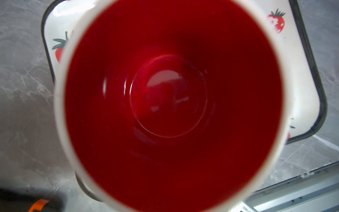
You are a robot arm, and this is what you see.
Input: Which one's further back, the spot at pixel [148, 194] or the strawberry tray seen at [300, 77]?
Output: the strawberry tray seen at [300, 77]
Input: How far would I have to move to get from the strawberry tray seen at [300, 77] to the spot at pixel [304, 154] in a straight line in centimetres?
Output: 10.9 centimeters
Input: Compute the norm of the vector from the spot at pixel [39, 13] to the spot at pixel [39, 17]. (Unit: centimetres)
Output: 0.4 centimeters
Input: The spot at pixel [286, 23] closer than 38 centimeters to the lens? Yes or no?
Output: yes
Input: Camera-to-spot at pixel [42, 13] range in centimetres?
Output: 17.8 centimeters
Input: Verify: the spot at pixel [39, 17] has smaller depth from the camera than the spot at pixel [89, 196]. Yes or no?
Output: no
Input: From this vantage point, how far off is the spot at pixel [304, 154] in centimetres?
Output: 18.1 centimeters
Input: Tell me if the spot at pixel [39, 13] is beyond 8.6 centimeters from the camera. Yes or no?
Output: yes
